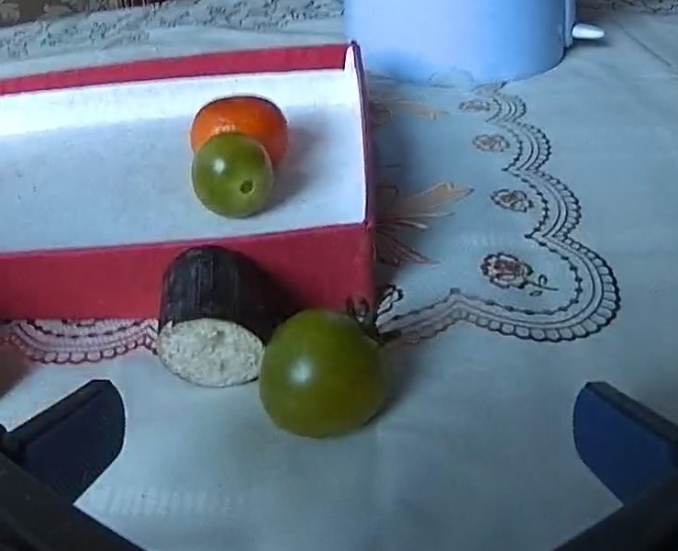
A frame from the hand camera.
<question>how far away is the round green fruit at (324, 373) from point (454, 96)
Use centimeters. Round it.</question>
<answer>Measured in 3D, the distance from point (454, 96) to the round green fruit at (324, 373) is 25 centimeters.</answer>
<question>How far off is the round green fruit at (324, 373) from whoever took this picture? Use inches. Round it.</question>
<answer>The round green fruit at (324, 373) lies at roughly 7 inches from the camera.</answer>
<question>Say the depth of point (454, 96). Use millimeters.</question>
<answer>The depth of point (454, 96) is 373 millimeters.</answer>
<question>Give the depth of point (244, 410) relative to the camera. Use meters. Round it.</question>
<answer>Point (244, 410) sits 0.19 meters from the camera.</answer>
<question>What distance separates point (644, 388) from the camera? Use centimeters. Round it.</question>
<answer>Seen from the camera, point (644, 388) lies at a depth of 18 centimeters.</answer>
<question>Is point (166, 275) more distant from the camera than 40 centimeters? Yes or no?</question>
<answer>no</answer>
